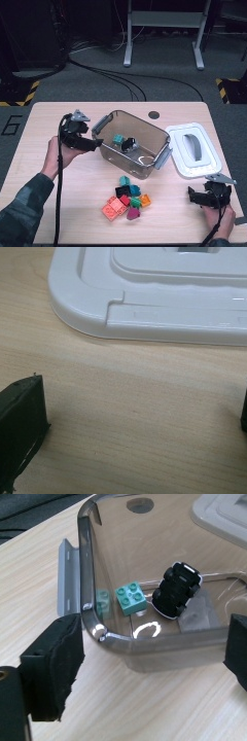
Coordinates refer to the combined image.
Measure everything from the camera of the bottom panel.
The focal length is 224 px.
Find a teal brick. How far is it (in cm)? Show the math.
Pixel: (131, 597)
Edges: (125, 584), (136, 611)
Apparent size = sqrt((136 - 125)**2 + (611 - 584)**2) = 29 px
Actual size ~ 3.7 cm
Distance from the camera = focal length * actual size / apparent size = 224 * 3.7 / 29 = 28.6 cm
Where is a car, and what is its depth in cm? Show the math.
Pixel: (177, 589)
Edges: (160, 614), (190, 567)
Apparent size = sqrt((190 - 160)**2 + (614 - 567)**2) = 56 px
Actual size ~ 6.6 cm
Distance from the camera = focal length * actual size / apparent size = 224 * 6.6 / 56 = 26.4 cm
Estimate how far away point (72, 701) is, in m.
0.24
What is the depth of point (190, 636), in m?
0.14
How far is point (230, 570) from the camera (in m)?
0.33
